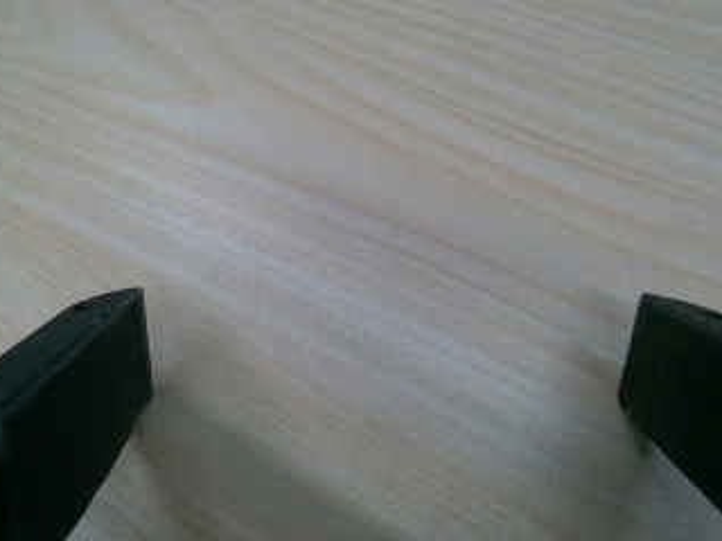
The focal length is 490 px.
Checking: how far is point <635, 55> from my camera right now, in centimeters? 14.6 centimeters.
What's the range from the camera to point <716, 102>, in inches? 5.4 inches.
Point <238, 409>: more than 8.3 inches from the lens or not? Nope.
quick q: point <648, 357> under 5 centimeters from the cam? Nope.
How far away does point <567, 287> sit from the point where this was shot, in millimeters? 110 millimeters.
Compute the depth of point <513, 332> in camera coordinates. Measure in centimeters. 10.5 centimeters.
